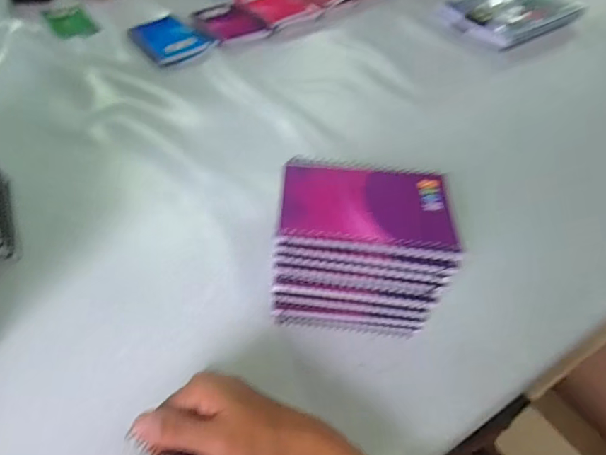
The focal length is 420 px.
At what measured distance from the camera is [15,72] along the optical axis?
53.9 cm

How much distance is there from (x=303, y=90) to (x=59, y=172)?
0.361 metres

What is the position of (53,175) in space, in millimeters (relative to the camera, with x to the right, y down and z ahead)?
(-288, -60, 445)

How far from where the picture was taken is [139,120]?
54.3 centimetres

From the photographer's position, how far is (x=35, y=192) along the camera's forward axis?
422mm

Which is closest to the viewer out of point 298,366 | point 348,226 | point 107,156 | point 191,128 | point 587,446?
point 348,226

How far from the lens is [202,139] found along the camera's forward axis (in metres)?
0.556

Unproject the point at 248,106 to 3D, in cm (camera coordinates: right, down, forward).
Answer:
(-8.0, -17.5, 59.4)

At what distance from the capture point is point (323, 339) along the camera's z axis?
0.374 meters

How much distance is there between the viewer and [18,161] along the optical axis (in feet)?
1.409

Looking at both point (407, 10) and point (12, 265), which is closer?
point (12, 265)

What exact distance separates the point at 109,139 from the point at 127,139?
0.023 meters

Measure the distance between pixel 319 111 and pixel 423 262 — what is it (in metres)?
0.347

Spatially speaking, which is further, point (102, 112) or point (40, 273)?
point (102, 112)

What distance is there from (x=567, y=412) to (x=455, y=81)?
2.713 feet

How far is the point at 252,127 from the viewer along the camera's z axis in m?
0.576

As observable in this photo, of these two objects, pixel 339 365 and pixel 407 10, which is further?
pixel 407 10

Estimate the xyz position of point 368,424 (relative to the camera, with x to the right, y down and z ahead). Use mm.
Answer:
(49, 152, 333)

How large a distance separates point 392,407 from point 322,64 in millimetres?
524

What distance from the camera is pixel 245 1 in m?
0.770

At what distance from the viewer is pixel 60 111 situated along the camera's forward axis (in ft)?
1.660

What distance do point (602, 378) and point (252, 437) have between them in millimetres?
953

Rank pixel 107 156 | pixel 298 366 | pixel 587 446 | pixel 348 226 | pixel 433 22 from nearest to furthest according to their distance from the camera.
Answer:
pixel 348 226 < pixel 298 366 < pixel 107 156 < pixel 433 22 < pixel 587 446
